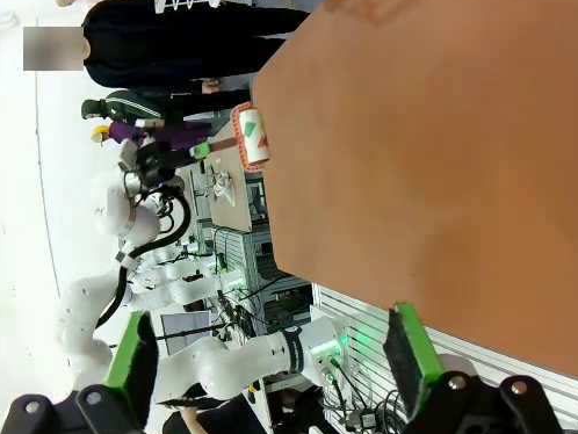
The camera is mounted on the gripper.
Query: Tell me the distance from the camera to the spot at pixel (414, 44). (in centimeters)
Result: ~55.7 cm
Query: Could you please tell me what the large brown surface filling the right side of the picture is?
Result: It is a tabletop.
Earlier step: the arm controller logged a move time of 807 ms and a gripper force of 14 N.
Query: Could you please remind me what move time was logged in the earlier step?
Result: The logged move time was 807 ms.
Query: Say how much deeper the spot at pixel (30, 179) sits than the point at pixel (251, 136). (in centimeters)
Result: ~215.8 cm
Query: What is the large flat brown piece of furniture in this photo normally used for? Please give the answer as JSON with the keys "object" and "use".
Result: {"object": "table", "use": "holding items and providing a flat surface to work on"}
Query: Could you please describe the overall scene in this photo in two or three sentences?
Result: The photo, which appears turned on its side, shows a workspace with white robot arms, a large brown tabletop and a black and green gripper at the edge of the view. One robot arm is holding an item near the edge of the table. Several people are standing in the background against a white wall.
